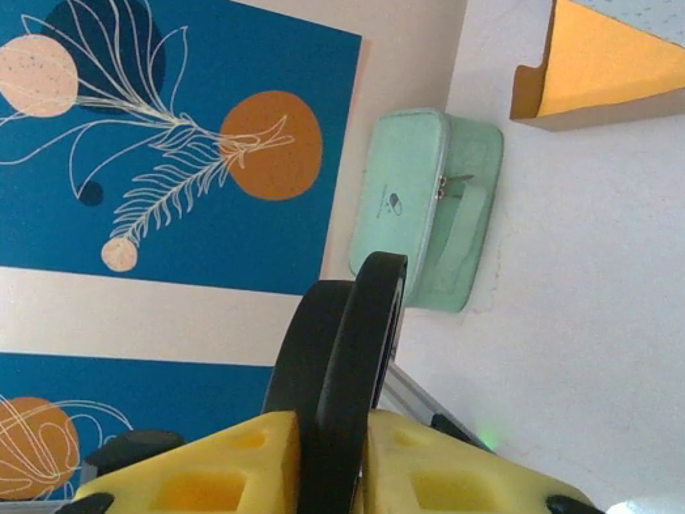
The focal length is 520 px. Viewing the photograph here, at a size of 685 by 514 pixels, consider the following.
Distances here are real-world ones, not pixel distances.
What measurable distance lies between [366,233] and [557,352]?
337 mm

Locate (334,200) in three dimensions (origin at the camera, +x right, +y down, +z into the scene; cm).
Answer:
(-1.4, -8.9, 81.7)

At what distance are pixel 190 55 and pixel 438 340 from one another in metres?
0.529

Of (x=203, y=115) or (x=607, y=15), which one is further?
(x=203, y=115)

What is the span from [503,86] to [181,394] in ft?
2.106

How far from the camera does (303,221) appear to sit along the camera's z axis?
80.7 centimetres

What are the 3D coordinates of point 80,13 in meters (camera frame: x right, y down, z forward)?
(-0.341, -0.317, 0.647)

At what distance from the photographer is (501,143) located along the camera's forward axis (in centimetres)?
64.2

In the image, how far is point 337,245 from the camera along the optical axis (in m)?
0.834

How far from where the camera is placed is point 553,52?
0.549m

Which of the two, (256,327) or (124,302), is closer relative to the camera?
(124,302)

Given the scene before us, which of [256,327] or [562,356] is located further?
[256,327]

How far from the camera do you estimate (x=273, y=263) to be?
80.3cm

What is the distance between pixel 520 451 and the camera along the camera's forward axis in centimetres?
55.4

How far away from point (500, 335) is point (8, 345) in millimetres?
656

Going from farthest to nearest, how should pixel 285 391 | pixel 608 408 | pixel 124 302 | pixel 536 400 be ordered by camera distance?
pixel 124 302 > pixel 536 400 > pixel 608 408 > pixel 285 391

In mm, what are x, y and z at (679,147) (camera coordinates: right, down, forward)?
(277, -91, 431)

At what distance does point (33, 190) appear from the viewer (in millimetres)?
667

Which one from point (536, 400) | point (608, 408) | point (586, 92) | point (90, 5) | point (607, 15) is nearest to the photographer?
point (607, 15)

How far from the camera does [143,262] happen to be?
734 mm

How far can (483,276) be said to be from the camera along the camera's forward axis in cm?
65.1

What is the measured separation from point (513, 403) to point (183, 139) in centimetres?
55.0

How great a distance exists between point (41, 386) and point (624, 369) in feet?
2.408
